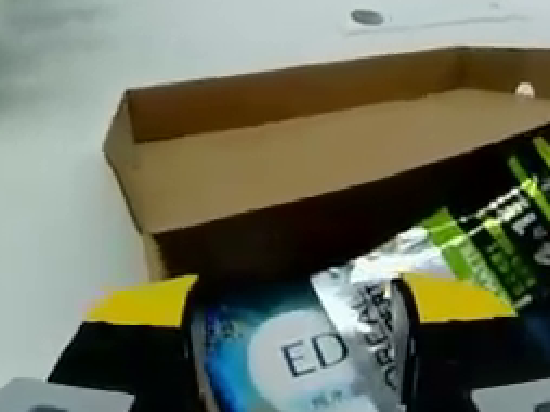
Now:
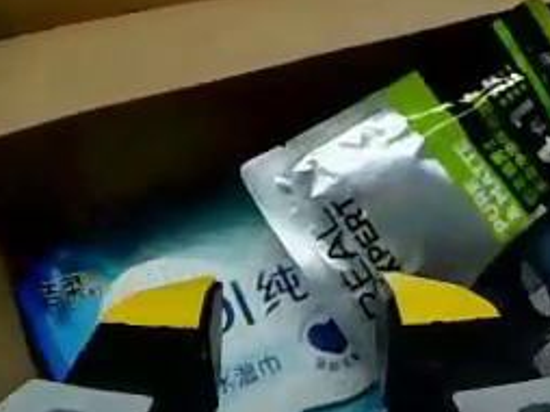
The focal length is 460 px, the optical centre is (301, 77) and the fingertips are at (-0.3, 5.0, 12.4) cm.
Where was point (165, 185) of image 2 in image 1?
[276, 265]
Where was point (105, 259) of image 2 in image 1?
[250, 311]
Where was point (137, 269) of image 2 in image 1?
[274, 319]
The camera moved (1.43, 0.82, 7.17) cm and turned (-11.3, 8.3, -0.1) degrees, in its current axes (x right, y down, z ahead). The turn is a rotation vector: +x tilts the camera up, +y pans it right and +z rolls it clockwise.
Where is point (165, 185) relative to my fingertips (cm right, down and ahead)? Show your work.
Same point in image 1: (276, 265)
Lens distortion: too large to triangulate
Estimated depth ≈ 15.6 cm
Right of the camera ≈ -4.9 cm
Down from the camera ≈ 3.9 cm
Offset = (right, down, depth) - fingertips = (-4.9, 3.9, 15.6) - (-0.3, 5.0, 12.4) = (-4.6, -1.1, 3.2) cm
Would the fingertips close on that exact spot? no
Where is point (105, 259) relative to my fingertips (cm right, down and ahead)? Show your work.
Same point in image 1: (250, 311)
Lens distortion: too large to triangulate
Estimated depth ≈ 14.5 cm
Right of the camera ≈ -7.1 cm
Down from the camera ≈ 6.5 cm
Offset = (right, down, depth) - fingertips = (-7.1, 6.5, 14.5) - (-0.3, 5.0, 12.4) = (-6.8, 1.5, 2.1) cm
Would the fingertips close on that exact spot? no
